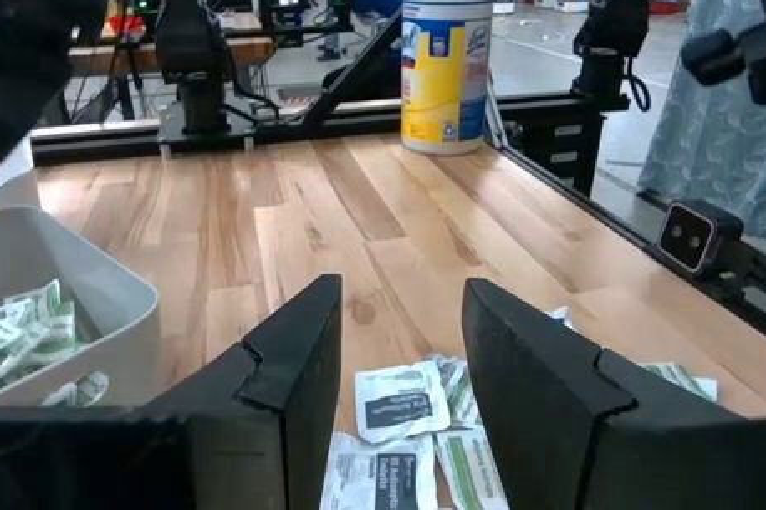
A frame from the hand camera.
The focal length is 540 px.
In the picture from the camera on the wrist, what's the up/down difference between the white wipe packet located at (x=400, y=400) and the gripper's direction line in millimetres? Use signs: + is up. -139
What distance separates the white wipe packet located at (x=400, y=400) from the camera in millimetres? 295
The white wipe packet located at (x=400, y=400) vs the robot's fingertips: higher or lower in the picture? lower
